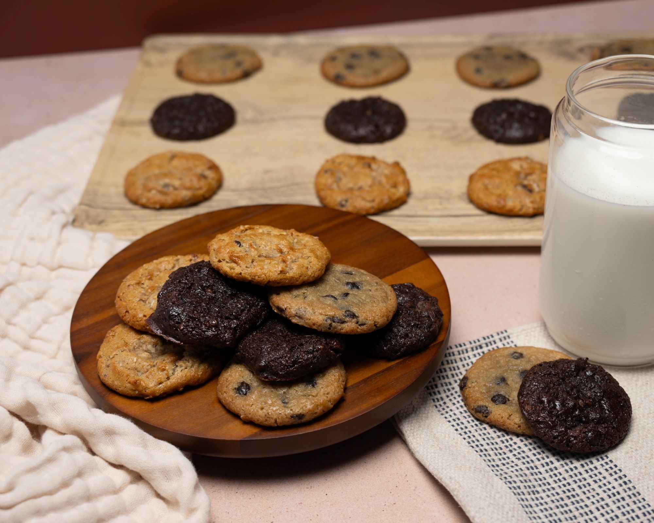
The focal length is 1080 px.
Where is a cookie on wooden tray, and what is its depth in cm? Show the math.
Location: (279, 395)
Opposite edges: (217, 396), (342, 393)
Apparent size = √((342 - 217)² + (396 - 393)²) = 125 px
Actual size ≈ 7.0 cm
Depth = focal length × actual size / apparent size = 1080 × 7.0 / 125 = 60.5 cm
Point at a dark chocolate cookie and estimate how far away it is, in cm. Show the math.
Location: (206, 307)
Opposite edges: (156, 307), (268, 308)
Apparent size = √((268 - 156)² + (308 - 307)²) = 112 px
Actual size ≈ 6.4 cm
Depth = focal length × actual size / apparent size = 1080 × 6.4 / 112 = 61.7 cm
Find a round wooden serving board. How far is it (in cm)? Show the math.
Location: (201, 401)
Opposite edges: (76, 359), (447, 312)
Apparent size = √((447 - 76)² + (359 - 312)²) = 374 px
Actual size ≈ 22.2 cm
Depth = focal length × actual size / apparent size = 1080 × 22.2 / 374 = 64.1 cm
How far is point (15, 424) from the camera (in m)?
0.63
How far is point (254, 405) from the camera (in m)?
0.60
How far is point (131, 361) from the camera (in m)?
0.63
